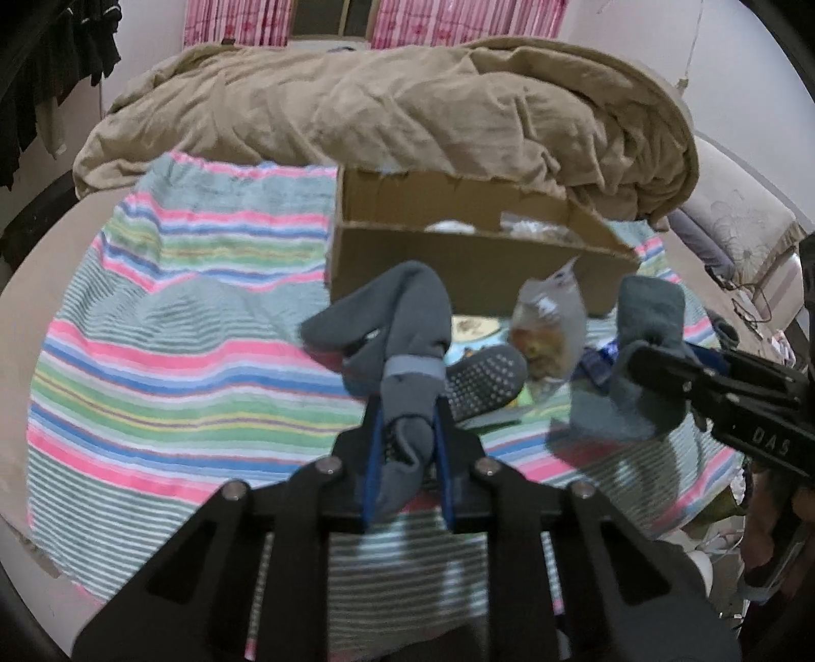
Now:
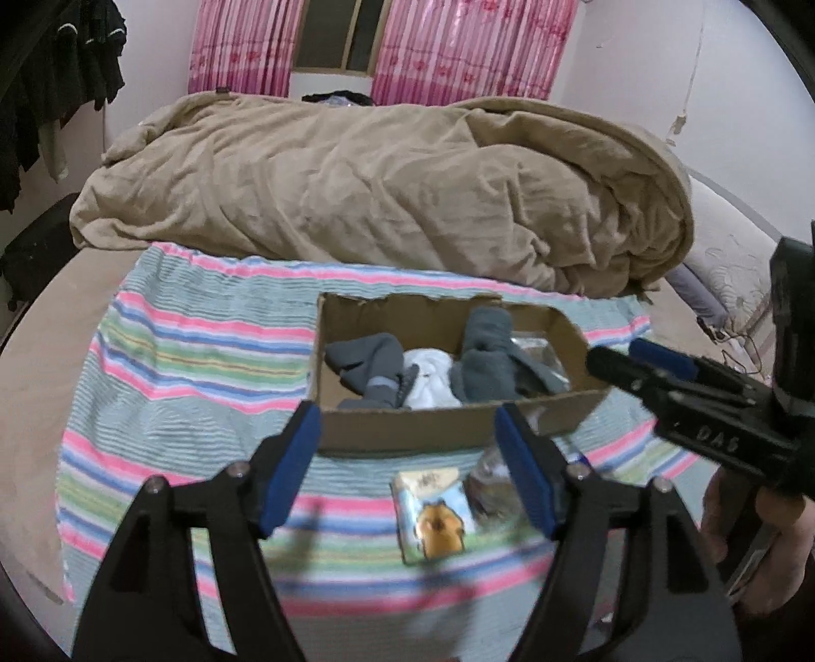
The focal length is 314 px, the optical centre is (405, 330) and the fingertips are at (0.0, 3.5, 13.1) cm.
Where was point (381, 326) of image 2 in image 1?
[401, 203]
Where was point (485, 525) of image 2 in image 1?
[533, 395]
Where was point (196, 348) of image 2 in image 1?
[204, 239]
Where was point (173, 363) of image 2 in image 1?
[178, 258]
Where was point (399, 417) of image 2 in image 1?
[429, 240]
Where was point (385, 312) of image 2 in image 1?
[405, 189]
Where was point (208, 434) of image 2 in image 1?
[210, 308]
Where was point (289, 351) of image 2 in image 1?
[303, 235]
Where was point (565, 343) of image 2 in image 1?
[585, 227]
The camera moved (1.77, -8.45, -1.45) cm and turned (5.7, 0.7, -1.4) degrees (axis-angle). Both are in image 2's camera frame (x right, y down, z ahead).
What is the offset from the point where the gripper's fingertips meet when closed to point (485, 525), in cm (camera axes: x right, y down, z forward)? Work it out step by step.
In image 1: (533, 395)
Lens distortion: too large to triangulate
Depth ≈ 19.4 cm
Right of the camera ≈ 5.9 cm
Down from the camera ≈ 14.5 cm
From the fingertips = (right, down, depth) − fingertips = (5.9, 14.5, 19.4) − (0.0, 3.5, 13.1) = (5.9, 11.0, 6.3) cm
Between the fingers? no
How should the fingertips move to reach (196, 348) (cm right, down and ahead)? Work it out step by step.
In image 1: (204, 239)
Lens distortion: too large to triangulate
Depth ≈ 26.3 cm
Right of the camera ≈ -20.9 cm
Down from the camera ≈ 1.8 cm
From the fingertips = (right, down, depth) − fingertips = (-20.9, 1.8, 26.3) − (0.0, 3.5, 13.1) = (-20.9, -1.7, 13.2) cm
Between the fingers? no
